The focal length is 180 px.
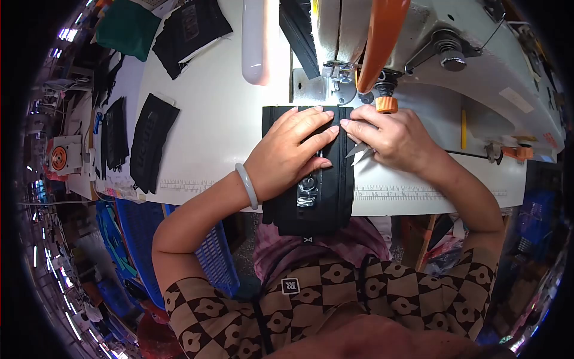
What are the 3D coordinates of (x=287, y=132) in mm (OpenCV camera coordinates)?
(-11, -62, 228)

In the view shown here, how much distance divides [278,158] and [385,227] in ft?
1.327

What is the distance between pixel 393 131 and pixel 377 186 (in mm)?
104

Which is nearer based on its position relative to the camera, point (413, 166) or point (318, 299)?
point (413, 166)

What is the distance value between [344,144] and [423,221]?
21.16 inches

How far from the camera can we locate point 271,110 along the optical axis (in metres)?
0.263

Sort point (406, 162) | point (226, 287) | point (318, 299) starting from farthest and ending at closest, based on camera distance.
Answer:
point (226, 287) > point (318, 299) > point (406, 162)

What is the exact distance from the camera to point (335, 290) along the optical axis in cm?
25.1

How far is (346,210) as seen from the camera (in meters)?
0.273

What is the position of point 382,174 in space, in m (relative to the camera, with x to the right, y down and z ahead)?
(0.133, -0.010, 0.263)

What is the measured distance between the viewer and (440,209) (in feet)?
0.797

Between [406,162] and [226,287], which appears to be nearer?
[406,162]

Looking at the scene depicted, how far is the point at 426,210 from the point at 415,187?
0.148 ft

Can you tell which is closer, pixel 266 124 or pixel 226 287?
pixel 266 124

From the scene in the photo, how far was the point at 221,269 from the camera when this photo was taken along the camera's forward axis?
68.5 centimetres

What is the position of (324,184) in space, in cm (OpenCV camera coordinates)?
(4.0, 0.4, 26.7)

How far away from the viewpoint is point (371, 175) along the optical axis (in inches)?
10.48

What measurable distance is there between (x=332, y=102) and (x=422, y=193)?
0.211m

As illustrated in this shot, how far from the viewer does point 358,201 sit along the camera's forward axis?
0.273m

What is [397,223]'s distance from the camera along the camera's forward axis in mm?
996

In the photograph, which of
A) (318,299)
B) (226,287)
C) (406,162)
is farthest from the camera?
(226,287)

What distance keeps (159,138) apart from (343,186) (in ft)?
1.154

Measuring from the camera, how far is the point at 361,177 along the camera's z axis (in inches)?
10.55
